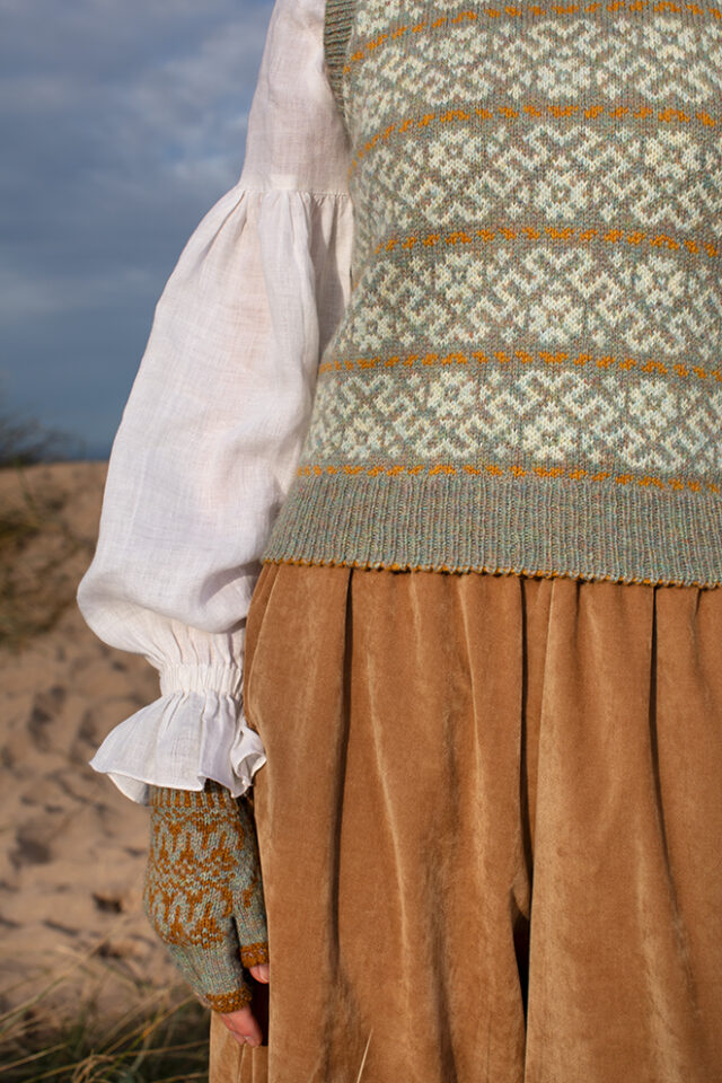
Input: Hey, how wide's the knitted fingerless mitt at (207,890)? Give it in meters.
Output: 0.080 meters
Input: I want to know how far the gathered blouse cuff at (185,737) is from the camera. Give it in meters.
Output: 0.906 meters
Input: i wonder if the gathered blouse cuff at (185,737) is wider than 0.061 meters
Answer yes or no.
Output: yes
